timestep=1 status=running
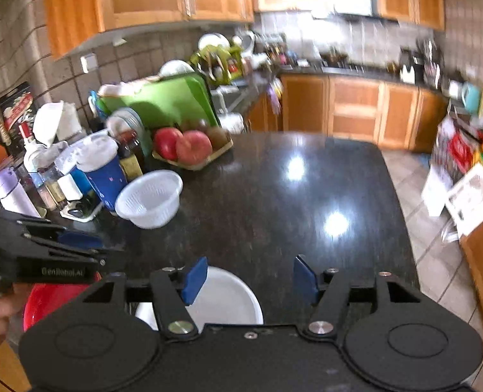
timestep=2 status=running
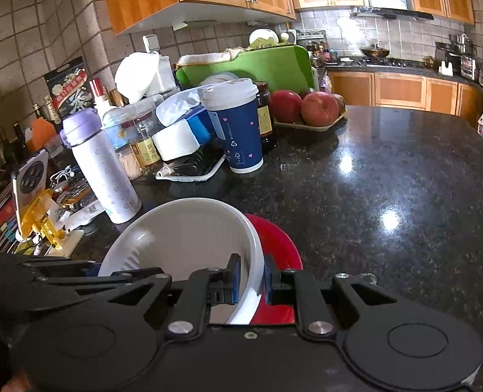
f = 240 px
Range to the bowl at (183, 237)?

roughly 7.2 inches

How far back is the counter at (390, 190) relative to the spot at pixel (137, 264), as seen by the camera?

roughly 4.5 inches

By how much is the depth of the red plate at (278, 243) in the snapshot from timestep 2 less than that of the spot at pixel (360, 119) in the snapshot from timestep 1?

78.0 inches

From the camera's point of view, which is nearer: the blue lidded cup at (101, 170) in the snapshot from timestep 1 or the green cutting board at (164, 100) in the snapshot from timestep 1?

the blue lidded cup

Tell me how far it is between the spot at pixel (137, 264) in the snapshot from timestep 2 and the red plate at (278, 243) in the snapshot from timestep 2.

roughly 5.1 inches

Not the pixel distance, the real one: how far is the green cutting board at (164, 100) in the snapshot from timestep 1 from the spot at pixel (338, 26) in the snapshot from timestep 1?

roughly 101.8 inches

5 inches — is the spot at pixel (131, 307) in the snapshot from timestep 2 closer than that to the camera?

yes

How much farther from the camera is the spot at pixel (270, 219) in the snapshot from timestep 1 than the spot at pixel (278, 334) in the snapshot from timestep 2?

13.0 inches

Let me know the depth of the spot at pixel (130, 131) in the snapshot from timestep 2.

roughly 15.9 inches

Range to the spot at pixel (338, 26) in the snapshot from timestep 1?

roughly 81.4 inches

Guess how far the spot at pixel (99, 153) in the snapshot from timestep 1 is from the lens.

roughly 14.2 inches

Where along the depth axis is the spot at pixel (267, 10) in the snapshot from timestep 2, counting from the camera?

roughly 46.2 inches

